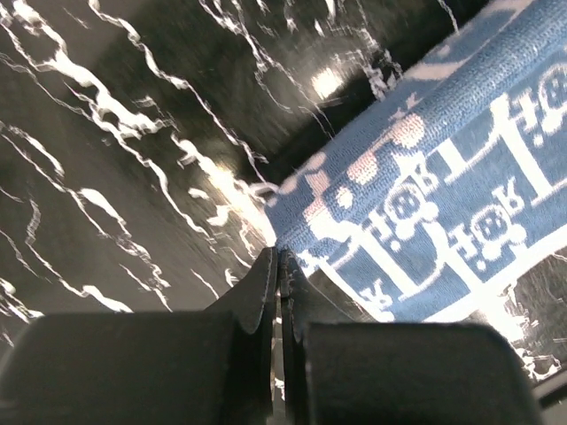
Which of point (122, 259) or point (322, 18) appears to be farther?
point (122, 259)

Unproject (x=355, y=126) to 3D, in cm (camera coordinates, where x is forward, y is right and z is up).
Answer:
(19.7, 4.1, 5.1)

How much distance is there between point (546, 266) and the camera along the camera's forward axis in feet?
0.868

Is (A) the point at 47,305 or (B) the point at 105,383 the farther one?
(A) the point at 47,305

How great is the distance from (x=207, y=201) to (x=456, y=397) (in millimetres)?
210

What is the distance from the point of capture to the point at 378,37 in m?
0.198

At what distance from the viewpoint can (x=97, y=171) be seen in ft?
0.707

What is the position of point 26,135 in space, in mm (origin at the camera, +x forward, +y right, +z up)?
(205, -155, 48)

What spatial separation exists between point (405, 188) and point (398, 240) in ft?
0.124

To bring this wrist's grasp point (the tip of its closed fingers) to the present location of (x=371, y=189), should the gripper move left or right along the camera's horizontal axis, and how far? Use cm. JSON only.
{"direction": "right", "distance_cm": 3.8}

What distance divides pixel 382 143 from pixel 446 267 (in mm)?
146

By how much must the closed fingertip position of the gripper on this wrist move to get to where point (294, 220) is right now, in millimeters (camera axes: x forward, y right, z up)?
(7, 6, 17)

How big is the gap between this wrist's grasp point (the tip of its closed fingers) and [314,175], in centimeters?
5.8

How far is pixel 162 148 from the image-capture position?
0.699 ft

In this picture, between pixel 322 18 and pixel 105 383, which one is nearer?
pixel 105 383

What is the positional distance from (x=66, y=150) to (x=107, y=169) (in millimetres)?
26

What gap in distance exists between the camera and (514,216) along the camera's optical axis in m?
0.237

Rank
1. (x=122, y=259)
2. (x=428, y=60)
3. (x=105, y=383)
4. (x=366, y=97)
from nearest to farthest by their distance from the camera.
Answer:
1. (x=105, y=383)
2. (x=428, y=60)
3. (x=366, y=97)
4. (x=122, y=259)

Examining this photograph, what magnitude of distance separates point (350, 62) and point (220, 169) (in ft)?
0.334

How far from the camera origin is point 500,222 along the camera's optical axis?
23.8cm

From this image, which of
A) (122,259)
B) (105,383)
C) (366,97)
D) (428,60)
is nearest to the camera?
(105,383)

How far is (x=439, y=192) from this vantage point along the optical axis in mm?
227

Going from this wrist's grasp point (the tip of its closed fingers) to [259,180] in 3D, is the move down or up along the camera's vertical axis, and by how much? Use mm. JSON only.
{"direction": "up", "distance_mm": 42}

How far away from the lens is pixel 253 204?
0.230m

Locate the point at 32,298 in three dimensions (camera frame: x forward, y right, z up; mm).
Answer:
(246, -182, -60)

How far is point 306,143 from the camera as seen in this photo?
0.714 feet

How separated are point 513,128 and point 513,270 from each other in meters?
0.106
